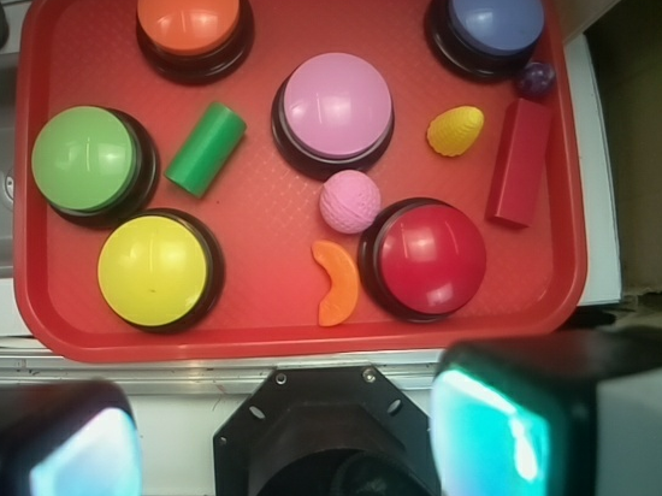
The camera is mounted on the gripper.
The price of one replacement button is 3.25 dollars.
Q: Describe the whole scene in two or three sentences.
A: A red tray holds six round domed buttons with black bases, in orange, blue, pink, green, yellow and red. Between them lie a few small objects, including a green cylinder, a red block, a textured pink ball and a curved orange piece. Black gripper parts show along the bottom of the view.
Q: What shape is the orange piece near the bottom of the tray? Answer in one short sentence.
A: It is curved like a crescent.
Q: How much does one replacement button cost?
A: 3.25 dollars
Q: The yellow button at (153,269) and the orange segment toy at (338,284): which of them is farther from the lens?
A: orange segment toy
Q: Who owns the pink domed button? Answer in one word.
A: Unknown
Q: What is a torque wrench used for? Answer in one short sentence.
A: It tightens nuts and bolts to a set torque.
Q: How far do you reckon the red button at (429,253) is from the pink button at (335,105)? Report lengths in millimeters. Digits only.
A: 115
